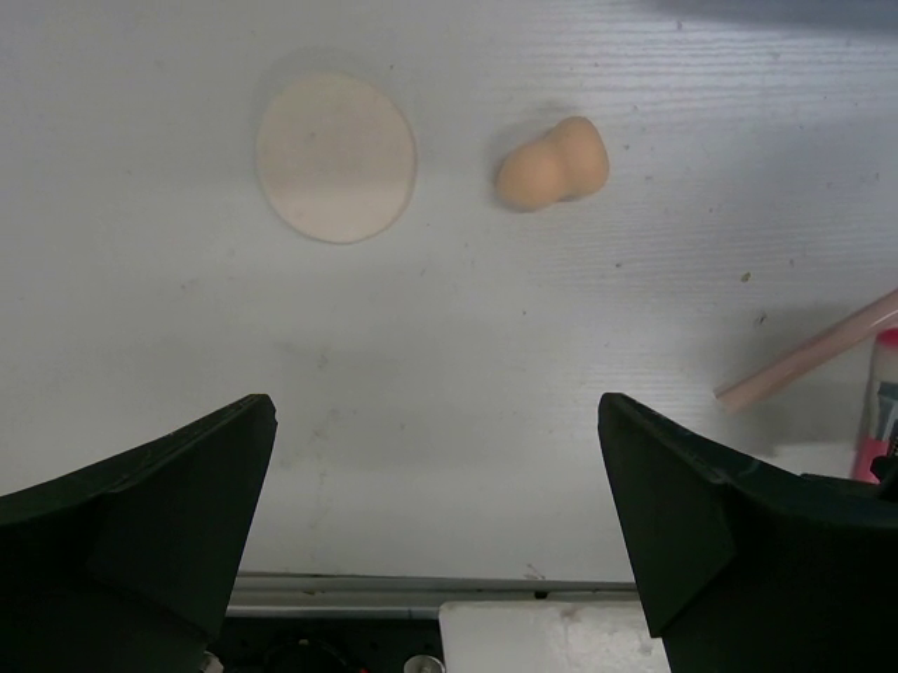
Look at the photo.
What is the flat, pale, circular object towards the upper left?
It looks like a round cosmetic puff or pad.
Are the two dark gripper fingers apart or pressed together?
Apart
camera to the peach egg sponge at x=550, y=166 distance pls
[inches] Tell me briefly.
10.4 in or so.
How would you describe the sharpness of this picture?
Slightly soft and grainy
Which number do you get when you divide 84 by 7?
Dividing 84 by 7 gives 12.
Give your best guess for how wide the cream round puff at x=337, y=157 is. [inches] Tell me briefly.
Looks like 3.5 in.
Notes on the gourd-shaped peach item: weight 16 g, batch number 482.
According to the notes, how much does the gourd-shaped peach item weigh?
The notes give its weight as 16 g.
